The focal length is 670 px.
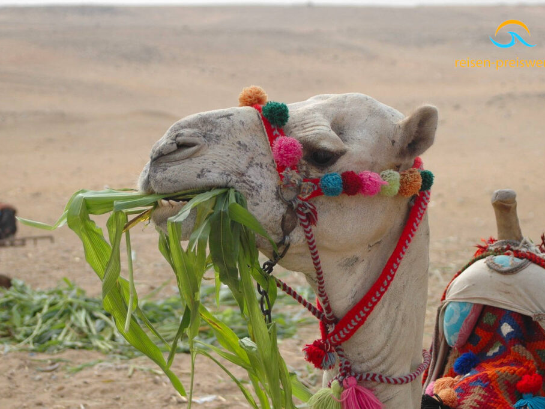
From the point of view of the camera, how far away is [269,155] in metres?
2.41

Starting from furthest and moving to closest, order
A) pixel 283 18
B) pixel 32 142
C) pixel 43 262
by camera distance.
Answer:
pixel 283 18
pixel 32 142
pixel 43 262

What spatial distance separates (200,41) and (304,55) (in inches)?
272

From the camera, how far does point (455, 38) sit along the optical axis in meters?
48.3

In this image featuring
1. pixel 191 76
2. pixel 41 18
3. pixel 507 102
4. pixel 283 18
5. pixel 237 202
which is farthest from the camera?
pixel 283 18

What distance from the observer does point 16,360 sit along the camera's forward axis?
5387 mm

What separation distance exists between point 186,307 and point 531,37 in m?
50.7

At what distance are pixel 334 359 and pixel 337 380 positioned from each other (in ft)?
0.27

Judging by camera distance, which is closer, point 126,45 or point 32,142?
point 32,142

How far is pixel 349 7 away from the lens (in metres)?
72.0

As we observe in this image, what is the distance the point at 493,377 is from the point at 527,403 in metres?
0.17

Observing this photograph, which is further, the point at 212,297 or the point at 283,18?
the point at 283,18

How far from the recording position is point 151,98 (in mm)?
27776

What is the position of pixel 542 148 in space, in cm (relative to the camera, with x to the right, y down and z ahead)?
(718, -150, 1772)

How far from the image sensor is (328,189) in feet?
7.81

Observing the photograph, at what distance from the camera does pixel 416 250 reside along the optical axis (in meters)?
2.64

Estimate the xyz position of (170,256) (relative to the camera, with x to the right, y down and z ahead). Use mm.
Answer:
(-369, 186, 2429)

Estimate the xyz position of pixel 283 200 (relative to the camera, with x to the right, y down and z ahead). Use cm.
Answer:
(4, -1, 241)

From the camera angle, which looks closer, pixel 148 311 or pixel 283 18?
pixel 148 311

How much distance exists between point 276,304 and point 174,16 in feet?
222

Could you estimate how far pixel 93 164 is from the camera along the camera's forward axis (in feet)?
53.4

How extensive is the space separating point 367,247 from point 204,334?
3443 mm

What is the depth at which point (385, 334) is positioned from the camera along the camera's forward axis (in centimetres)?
260
